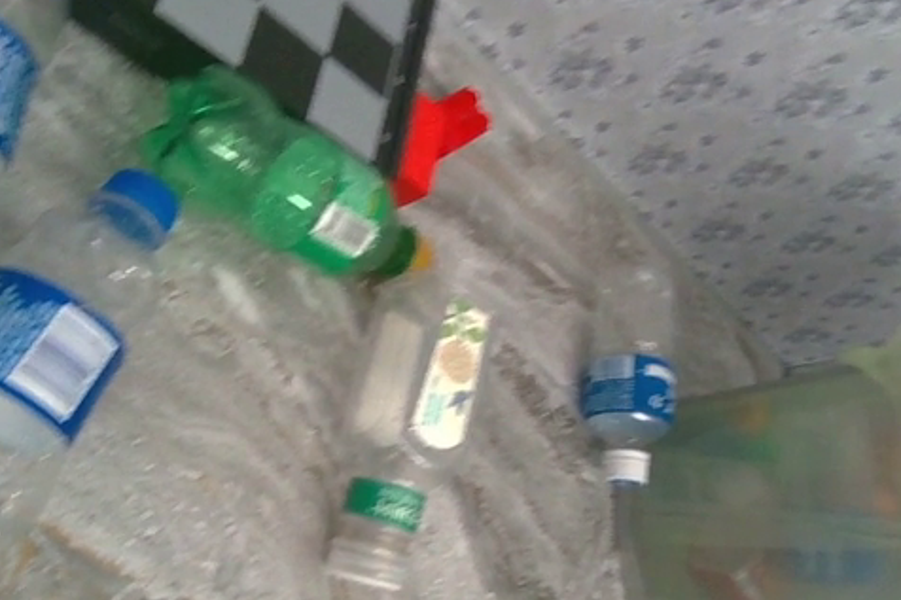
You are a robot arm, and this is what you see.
<question>Which side edge, right or left, would the green bottle near 237,158 leave the frame through if it took the shortest horizontal path out?
(a) left (b) right</question>
<answer>(a) left</answer>
<question>Sweeping your eyes across the image from left to right, which do you reach first, the green bottle near 237,158 or the blue-labelled bottle near 629,385?
(a) the green bottle (b) the blue-labelled bottle</question>
<answer>(a) the green bottle</answer>
<question>If someone denied that the blue-labelled bottle near 629,385 is farther from the camera than the green bottle near 237,158, would they be right or wrong?
(a) right (b) wrong</question>
<answer>(b) wrong</answer>
<question>On a centred gripper, which side is a bumper pad against the blue-labelled bottle near 629,385 least needed, right or left?
(a) left (b) right</question>
<answer>(a) left</answer>
